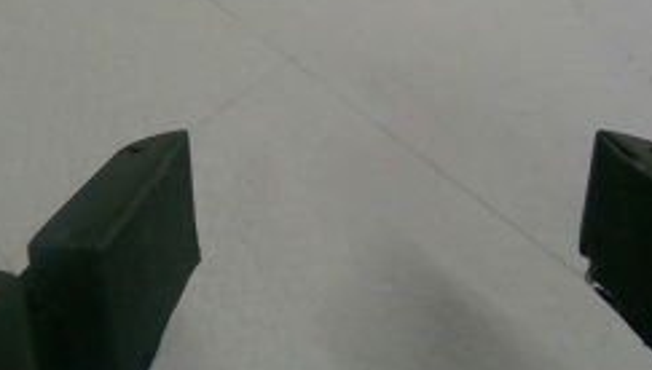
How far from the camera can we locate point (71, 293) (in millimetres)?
67

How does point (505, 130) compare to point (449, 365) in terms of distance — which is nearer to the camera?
point (449, 365)

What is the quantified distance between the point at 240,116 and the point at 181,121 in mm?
16

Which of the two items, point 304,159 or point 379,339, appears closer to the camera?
point 379,339

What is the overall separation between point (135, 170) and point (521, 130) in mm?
113

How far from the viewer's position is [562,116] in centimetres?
16.3

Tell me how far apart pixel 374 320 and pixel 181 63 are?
95mm

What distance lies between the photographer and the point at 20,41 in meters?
0.180

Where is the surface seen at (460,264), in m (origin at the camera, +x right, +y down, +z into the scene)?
(0.032, 0.019, 0.140)

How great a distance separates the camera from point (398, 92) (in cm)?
16.8

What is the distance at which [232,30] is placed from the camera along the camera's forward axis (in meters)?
0.181

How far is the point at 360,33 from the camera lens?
181mm

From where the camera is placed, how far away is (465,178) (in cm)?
15.3

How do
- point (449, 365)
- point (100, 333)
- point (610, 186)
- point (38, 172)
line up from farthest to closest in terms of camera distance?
point (38, 172) > point (449, 365) > point (610, 186) > point (100, 333)

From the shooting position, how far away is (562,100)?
0.166 meters

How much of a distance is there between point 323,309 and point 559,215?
6.4cm

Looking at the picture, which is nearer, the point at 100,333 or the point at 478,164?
the point at 100,333

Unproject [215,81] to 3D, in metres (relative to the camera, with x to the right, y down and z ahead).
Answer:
(-0.032, -0.031, 0.170)

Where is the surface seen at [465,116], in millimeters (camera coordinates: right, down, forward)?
(39, -19, 163)

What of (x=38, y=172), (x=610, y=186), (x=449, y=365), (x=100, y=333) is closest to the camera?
(x=100, y=333)

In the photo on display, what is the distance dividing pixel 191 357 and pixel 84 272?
68 millimetres

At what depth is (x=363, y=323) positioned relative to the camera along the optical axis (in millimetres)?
133
